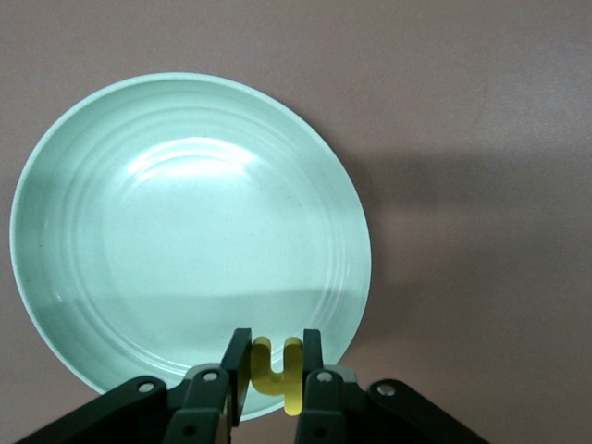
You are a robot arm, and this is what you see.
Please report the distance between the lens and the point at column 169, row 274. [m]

approximately 0.221m

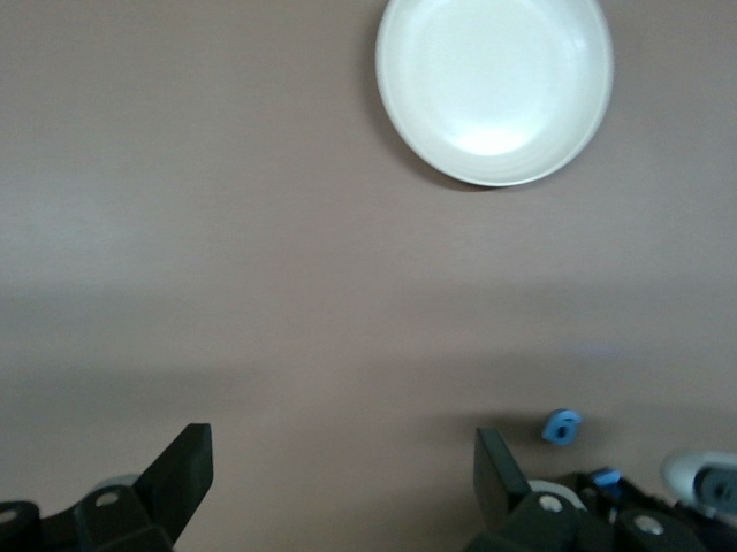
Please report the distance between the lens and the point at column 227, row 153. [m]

approximately 0.369m

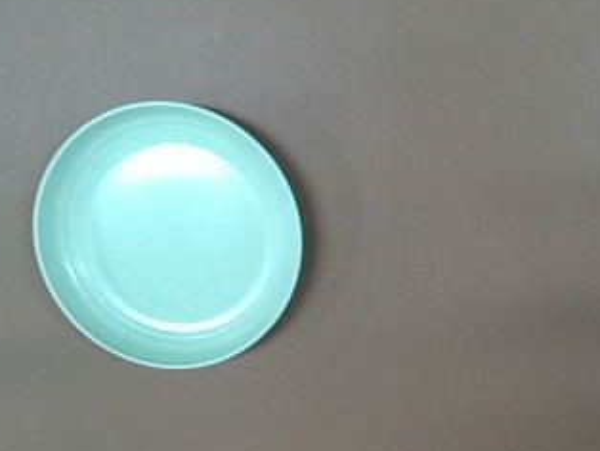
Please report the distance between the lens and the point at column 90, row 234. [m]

approximately 0.593m

